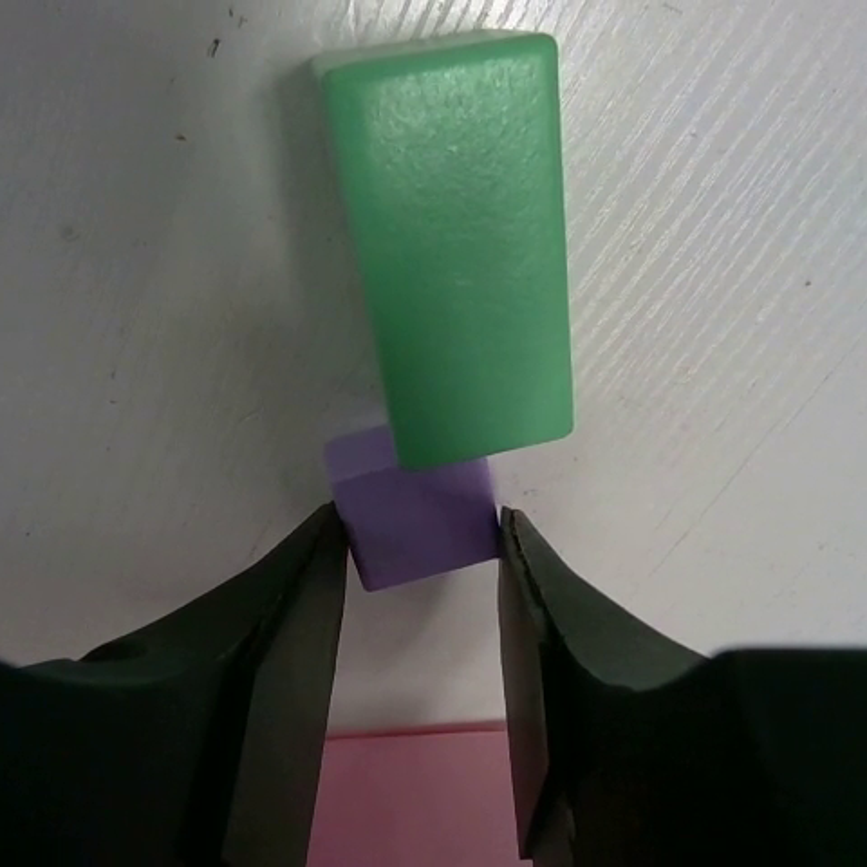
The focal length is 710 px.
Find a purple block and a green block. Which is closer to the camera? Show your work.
Purple block: at (418, 522), depth ~ 14.3 cm
Green block: at (445, 125), depth ~ 8.7 cm
Depths: 8.7 < 14.3
Closer to the camera: green block
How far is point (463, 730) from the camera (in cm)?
19.5
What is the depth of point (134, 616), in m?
0.152
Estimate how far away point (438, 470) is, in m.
0.138
